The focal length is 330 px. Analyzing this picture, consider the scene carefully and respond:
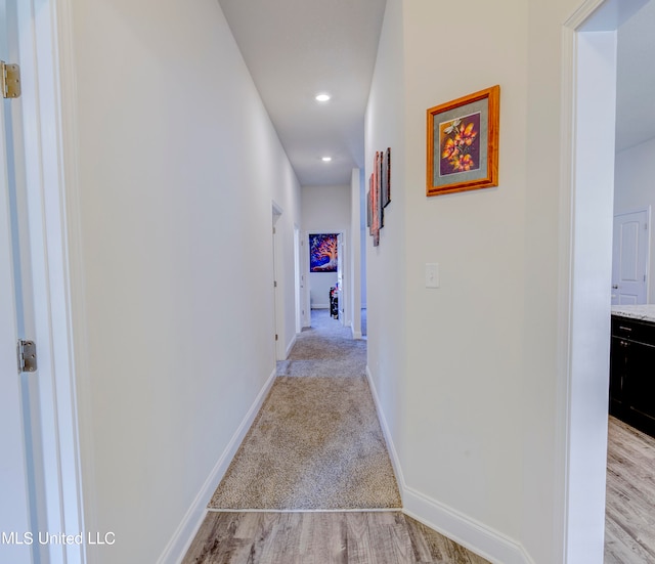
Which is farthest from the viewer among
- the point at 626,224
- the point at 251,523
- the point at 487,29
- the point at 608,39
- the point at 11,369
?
the point at 626,224

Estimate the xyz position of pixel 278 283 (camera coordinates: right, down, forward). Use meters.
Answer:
(-0.67, 0.01, 4.51)

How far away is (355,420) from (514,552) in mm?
1460

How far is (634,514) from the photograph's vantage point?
5.36ft

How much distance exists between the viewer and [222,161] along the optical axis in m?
2.08

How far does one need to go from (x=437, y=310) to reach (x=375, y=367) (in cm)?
173

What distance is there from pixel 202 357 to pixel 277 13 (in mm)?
2164

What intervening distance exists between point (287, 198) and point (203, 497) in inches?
155

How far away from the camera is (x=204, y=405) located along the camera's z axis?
172 cm

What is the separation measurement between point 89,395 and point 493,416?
149 centimetres

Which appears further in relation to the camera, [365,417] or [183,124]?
[365,417]

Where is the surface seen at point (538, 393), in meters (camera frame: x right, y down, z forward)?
(0.81, 0.43, 1.25)

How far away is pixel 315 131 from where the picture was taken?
4.03m

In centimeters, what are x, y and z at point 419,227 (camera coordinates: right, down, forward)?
(44, -26, 158)

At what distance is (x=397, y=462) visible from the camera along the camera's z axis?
1.91 metres

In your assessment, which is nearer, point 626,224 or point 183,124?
point 183,124

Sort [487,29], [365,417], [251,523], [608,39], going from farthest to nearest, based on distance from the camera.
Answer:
[365,417]
[251,523]
[487,29]
[608,39]

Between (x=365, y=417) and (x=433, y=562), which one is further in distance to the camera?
(x=365, y=417)

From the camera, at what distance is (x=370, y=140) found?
3.14m

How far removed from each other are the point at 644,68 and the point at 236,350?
3.78m

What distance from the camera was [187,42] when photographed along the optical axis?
5.24 feet

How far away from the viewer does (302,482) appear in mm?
1914

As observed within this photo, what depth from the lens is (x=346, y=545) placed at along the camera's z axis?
148cm
